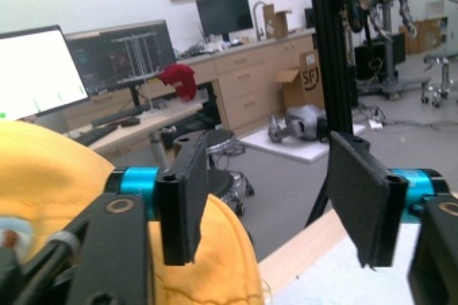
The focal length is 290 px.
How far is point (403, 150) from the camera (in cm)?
199.9
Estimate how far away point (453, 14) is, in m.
4.464
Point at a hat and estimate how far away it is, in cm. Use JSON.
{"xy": [176, 77], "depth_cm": 148.3}
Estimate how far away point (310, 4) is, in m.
3.802
